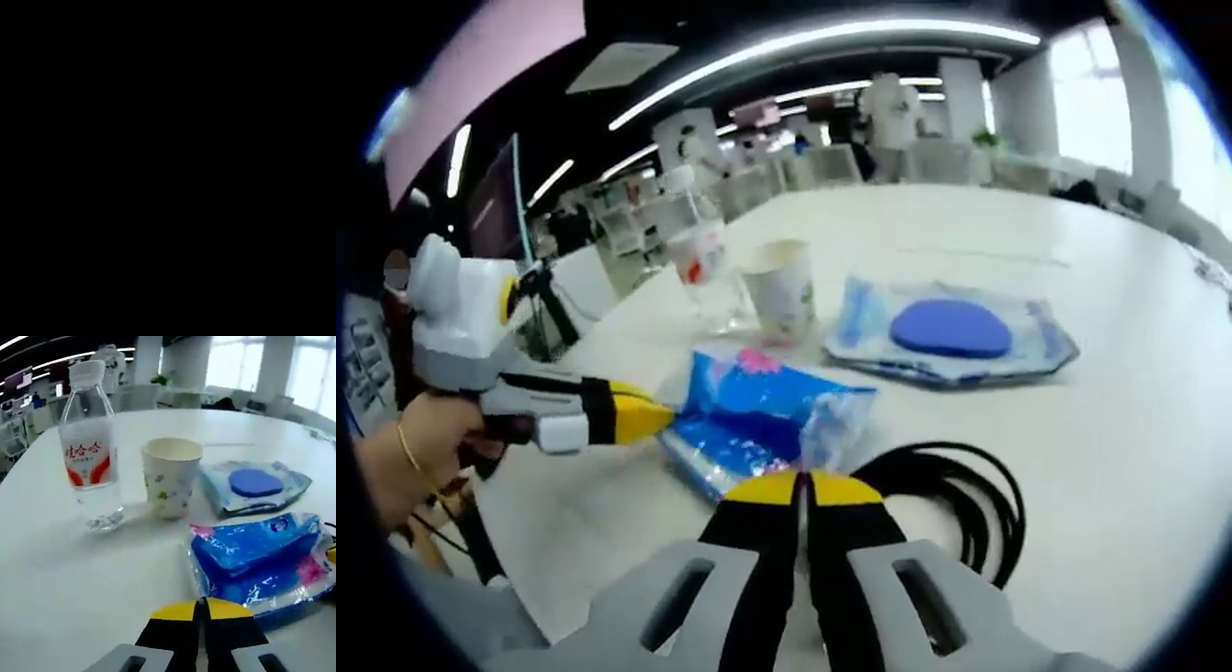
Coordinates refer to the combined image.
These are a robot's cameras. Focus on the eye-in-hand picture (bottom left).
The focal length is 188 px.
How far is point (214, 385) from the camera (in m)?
3.459
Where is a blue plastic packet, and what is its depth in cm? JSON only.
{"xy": [264, 561], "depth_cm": 14.2}
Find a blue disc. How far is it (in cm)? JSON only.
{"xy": [255, 485], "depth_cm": 28.9}
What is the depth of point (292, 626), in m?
0.134
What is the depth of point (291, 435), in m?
0.757
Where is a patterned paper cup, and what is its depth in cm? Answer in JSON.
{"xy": [170, 477], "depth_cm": 17.9}
